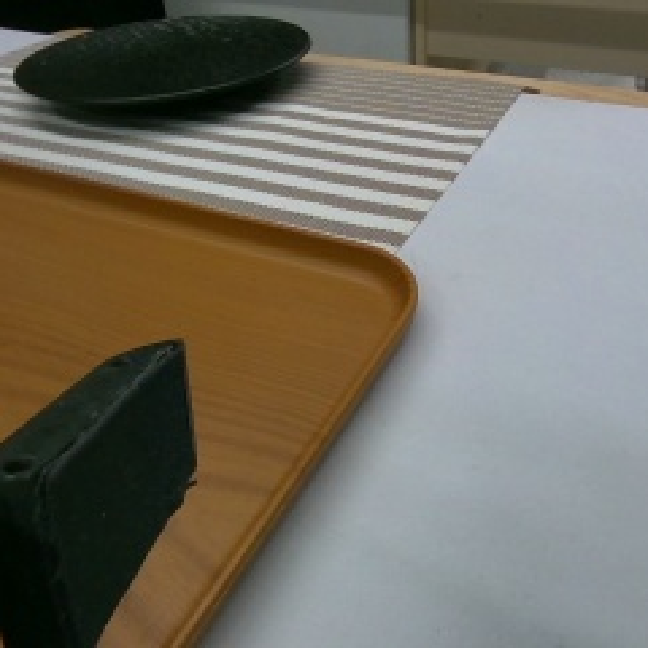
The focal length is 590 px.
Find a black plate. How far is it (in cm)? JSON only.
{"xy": [176, 60], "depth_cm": 45.5}
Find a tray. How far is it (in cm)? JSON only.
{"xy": [9, 271], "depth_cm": 24.7}
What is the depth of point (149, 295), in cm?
23.2
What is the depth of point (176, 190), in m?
0.306
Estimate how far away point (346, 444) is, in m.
0.178
